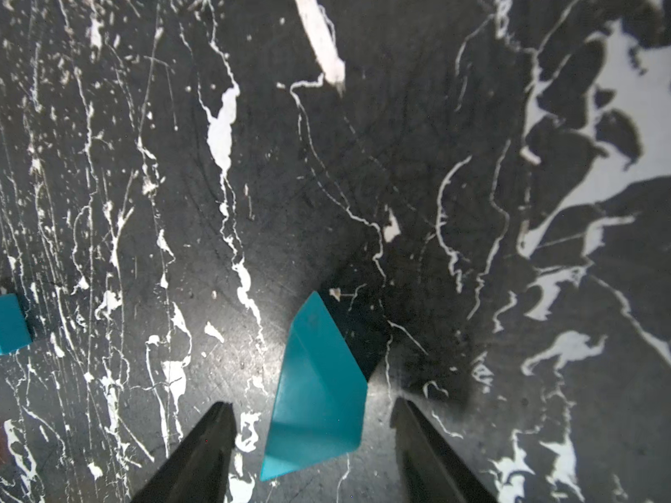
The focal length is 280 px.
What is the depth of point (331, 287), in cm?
10.9
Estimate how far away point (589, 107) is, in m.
0.078
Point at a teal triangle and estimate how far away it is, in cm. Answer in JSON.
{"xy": [318, 409], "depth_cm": 8.4}
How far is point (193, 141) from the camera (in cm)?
11.4
